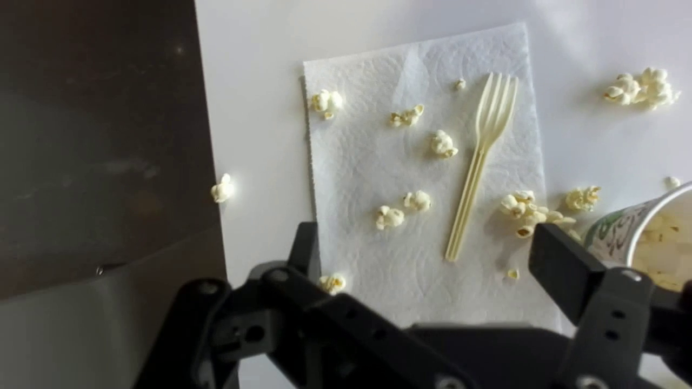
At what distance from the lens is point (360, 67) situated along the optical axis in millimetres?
334

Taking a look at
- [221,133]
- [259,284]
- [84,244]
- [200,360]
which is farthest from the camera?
[84,244]

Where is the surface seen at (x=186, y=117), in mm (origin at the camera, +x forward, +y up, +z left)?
(1210, 240, 497)

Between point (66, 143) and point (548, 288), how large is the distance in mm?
1559

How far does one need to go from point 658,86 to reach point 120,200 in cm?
135.5

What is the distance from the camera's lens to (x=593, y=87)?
29.1cm

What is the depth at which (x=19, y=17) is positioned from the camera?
138.7 centimetres

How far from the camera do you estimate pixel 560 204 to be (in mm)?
293

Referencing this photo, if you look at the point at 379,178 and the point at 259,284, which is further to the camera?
the point at 379,178

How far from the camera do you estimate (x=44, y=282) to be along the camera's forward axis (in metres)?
1.31

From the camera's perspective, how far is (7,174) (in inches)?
54.24

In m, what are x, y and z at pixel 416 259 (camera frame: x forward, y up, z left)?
(0.317, -0.051, -0.053)

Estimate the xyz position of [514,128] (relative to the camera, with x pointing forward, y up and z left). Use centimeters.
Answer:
(30.3, 5.2, -12.6)

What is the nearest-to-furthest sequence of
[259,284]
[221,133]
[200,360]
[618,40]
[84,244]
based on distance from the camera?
[200,360]
[259,284]
[618,40]
[221,133]
[84,244]

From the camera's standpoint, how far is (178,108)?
121.8 centimetres

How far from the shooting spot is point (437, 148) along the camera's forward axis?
310mm

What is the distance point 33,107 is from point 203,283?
5.435ft

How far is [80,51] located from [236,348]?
1.57 meters

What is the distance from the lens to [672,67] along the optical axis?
0.28 m

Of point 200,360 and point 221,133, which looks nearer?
point 200,360

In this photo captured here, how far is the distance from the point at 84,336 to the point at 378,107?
64.5 centimetres

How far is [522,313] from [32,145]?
1.63m
